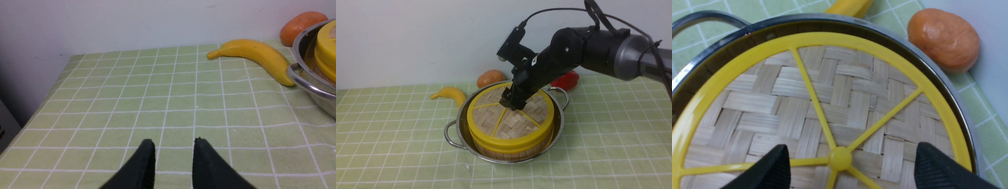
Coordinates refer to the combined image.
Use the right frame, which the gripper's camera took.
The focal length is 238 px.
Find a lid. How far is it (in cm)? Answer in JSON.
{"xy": [840, 104], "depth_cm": 16.8}
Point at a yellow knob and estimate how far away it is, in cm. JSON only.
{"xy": [840, 158], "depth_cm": 14.1}
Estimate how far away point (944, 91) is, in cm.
21.7
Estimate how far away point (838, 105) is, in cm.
16.8
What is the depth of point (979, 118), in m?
0.279
